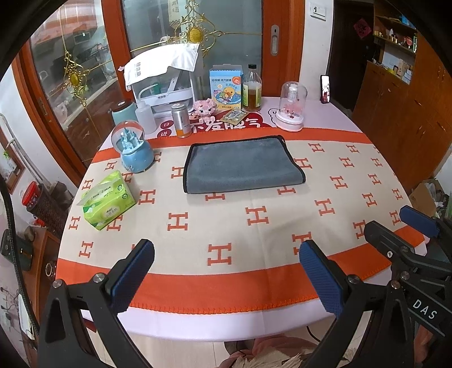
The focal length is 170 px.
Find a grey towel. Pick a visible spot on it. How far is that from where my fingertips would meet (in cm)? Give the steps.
Where the fingertips would meet: pixel (224, 237), depth ≈ 13.1 cm
Grey towel: pixel (242, 164), depth ≈ 45.1 cm
Forward = object depth - fingertip depth = 45.1 - 13.1 = 32.0 cm
Right of the fingertips ≈ 4.7 cm
Down from the fingertips ≈ -10.7 cm
Total distance = √(forward² + right² + down²) = √(32.0² + 4.7² + (-10.7)²) = 34.1 cm
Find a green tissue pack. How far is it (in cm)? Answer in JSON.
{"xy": [107, 202], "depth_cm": 33.9}
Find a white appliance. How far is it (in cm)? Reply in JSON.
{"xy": [167, 82], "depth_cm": 55.4}
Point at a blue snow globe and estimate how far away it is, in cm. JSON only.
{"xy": [132, 149], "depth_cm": 42.1}
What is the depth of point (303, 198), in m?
0.392
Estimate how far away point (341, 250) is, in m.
0.306
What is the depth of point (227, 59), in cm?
66.8
